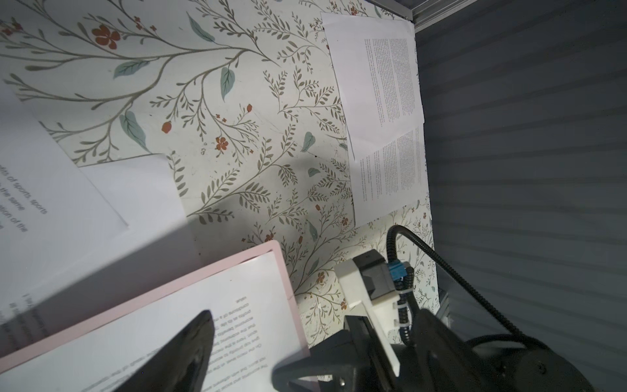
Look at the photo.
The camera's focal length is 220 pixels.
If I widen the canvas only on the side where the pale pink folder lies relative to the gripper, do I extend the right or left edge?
left

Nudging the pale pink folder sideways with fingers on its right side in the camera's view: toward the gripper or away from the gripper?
away from the gripper

